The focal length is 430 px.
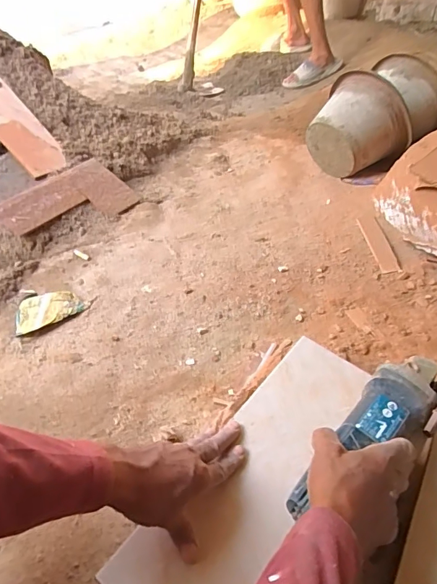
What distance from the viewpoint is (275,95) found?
88.99 inches

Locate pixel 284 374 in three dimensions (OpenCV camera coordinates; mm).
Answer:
(90, 112, 587)

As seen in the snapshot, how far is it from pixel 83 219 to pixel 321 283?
1.813 feet

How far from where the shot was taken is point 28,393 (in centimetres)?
66.6

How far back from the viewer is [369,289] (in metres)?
0.847

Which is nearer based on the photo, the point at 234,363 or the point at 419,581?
the point at 419,581

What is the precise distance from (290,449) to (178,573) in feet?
0.578

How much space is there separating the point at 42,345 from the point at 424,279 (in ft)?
2.400

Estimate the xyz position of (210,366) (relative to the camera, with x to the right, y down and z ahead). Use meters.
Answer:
(-0.013, 0.122, 0.708)

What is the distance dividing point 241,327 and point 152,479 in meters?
0.417

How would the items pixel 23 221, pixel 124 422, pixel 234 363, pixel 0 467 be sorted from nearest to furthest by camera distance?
1. pixel 0 467
2. pixel 124 422
3. pixel 234 363
4. pixel 23 221

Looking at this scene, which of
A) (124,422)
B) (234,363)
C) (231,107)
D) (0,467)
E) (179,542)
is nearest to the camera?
(0,467)

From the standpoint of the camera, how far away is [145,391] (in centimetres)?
67.4

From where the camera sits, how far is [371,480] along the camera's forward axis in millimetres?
385

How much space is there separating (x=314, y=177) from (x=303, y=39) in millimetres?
1774

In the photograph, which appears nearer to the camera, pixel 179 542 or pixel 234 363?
pixel 179 542

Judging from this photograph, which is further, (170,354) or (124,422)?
(170,354)

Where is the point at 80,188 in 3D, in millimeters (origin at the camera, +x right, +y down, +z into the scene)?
(-332, -247, 1032)

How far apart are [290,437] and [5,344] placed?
0.519 meters

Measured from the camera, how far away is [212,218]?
3.397 ft

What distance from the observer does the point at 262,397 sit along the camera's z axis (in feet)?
1.843

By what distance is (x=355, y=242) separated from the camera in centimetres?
94.0

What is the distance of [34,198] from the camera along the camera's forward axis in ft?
3.183
